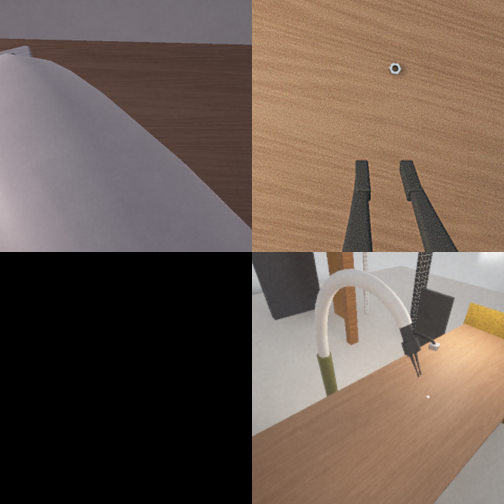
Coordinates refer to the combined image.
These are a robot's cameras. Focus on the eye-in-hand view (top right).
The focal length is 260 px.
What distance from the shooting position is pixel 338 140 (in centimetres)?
22.7

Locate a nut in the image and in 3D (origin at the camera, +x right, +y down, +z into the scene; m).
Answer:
(397, 68), at (0.017, -0.054, 0.237)

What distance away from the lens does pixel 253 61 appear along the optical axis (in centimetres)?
20.8

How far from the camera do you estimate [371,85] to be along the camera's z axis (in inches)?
9.20

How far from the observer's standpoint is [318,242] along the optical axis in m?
0.22

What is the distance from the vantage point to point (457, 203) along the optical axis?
0.26 meters

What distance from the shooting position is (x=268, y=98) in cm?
21.1

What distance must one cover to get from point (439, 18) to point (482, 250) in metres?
0.22

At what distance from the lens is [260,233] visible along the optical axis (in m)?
0.21

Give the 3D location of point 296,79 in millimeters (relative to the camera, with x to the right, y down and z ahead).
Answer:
(-73, -41, 217)

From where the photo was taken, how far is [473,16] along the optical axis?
0.26 metres

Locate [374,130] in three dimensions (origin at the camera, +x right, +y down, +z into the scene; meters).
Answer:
(-0.004, 0.003, 0.235)
